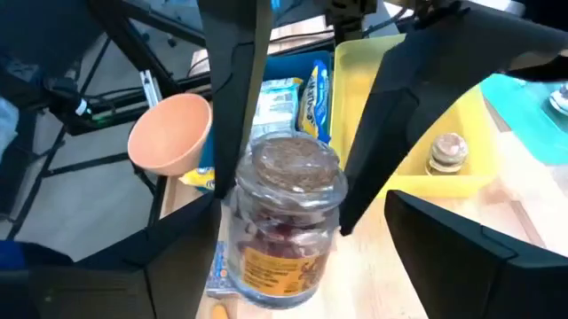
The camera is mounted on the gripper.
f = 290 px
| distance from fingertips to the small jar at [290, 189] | 0.03 meters. |
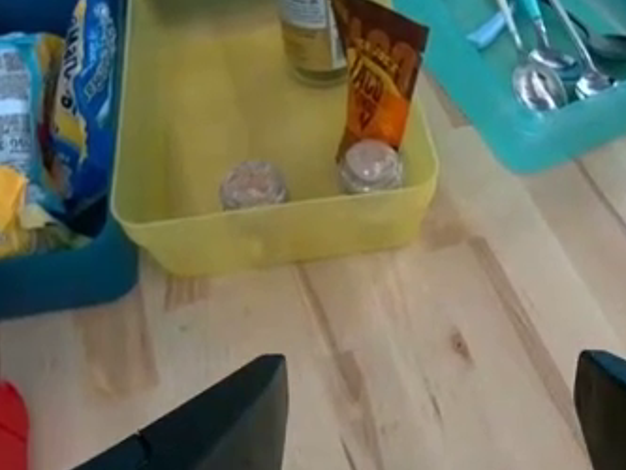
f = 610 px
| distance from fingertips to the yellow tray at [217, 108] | 0.42 meters. |
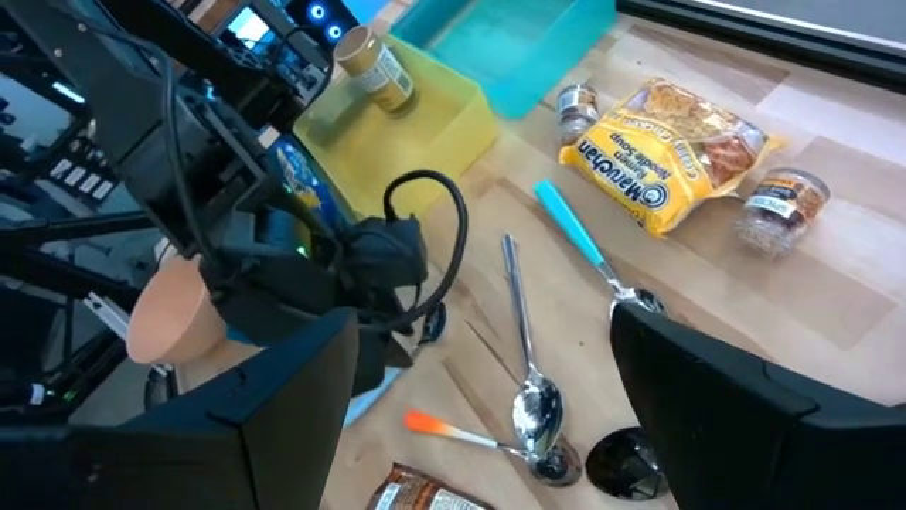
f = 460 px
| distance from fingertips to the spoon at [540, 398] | 0.27 meters. |
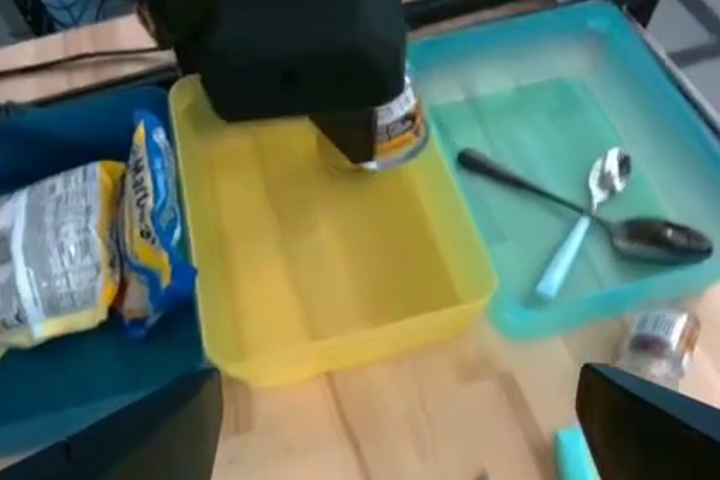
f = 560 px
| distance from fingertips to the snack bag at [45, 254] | 0.37 meters. |
